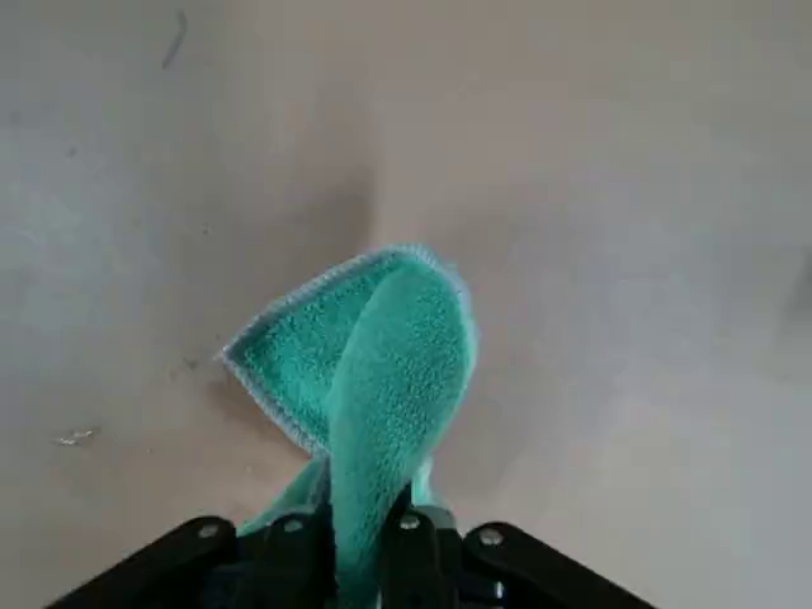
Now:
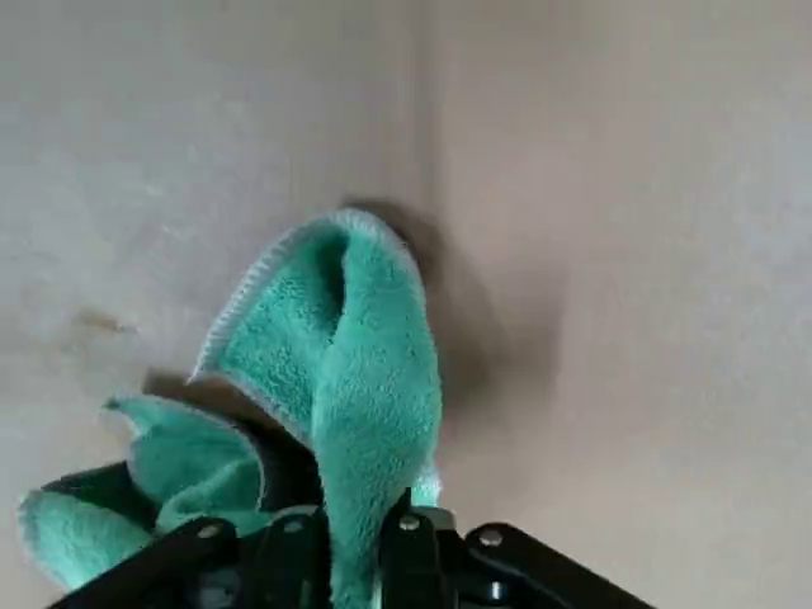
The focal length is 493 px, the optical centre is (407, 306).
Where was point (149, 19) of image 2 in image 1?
[401, 222]
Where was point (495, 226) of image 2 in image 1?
[572, 364]
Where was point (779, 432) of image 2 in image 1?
[684, 476]
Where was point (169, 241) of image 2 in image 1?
hidden
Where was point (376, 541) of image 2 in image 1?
on the gripper
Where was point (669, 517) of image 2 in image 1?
[625, 529]
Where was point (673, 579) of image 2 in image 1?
[619, 569]
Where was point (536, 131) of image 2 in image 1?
[605, 322]
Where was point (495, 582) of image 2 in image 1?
on the gripper
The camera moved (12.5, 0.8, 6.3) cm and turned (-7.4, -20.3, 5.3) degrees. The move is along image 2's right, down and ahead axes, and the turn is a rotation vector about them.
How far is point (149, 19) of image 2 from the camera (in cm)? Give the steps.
In image 1: (401, 222)
Lens distortion: small
Without the rotation = (401, 222) rotated by (7.4, 20.3, -5.3) degrees = (573, 139)
Shift in x = 573 - 149 = 424 px
Pixels from centre = 573 - 407 = 166 px
Depth = (focal length · move right - pixels from centre · move ahead) / shift = (493 · 12.5 - 166 · 6.3) / 424 = (6162.5 - 1045.8) / 424 = 5116.7 / 424 = 12.1 cm
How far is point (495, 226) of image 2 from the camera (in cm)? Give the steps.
In image 1: (572, 364)
Lens distortion: small
Without the rotation = (572, 364) rotated by (7.4, 20.3, -5.3) degrees = (805, 277)
Shift in x = 805 - 495 = 310 px
Pixels from centre = 805 - 407 = 398 px
Depth = (focal length · move right - pixels from centre · move ahead) / shift = (493 · 12.5 - 398 · 6.3) / 310 = (6162.5 - 2507.4) / 310 = 3655.1 / 310 = 11.8 cm
